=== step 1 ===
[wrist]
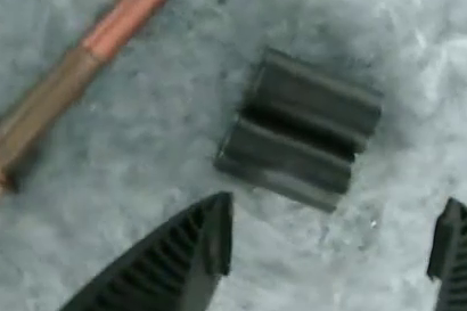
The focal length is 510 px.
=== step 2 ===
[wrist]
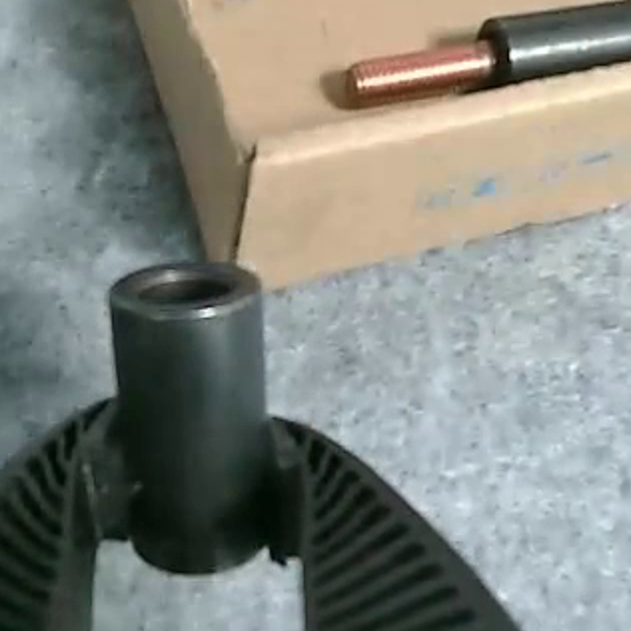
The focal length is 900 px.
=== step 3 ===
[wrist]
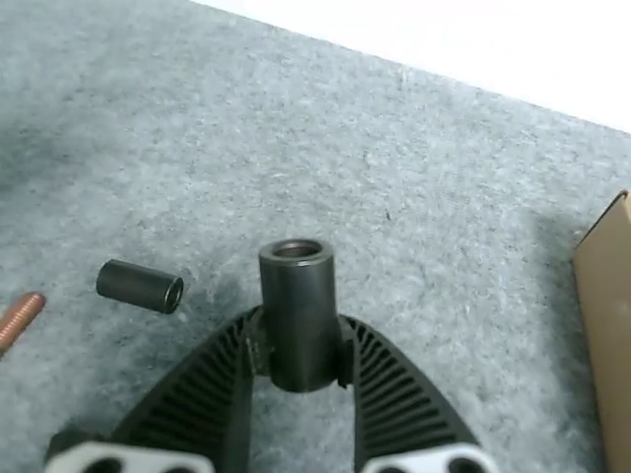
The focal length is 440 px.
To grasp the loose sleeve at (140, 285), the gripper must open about 17 millimeters.
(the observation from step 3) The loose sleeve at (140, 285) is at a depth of 196 millimeters.
